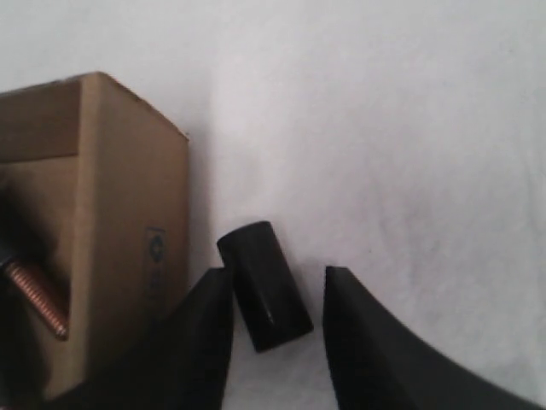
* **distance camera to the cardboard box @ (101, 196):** 0.093 metres
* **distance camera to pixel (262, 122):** 0.142 metres
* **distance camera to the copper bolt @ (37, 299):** 0.136 metres
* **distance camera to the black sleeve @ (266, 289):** 0.117 metres
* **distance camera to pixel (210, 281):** 0.105 metres
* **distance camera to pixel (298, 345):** 0.125 metres
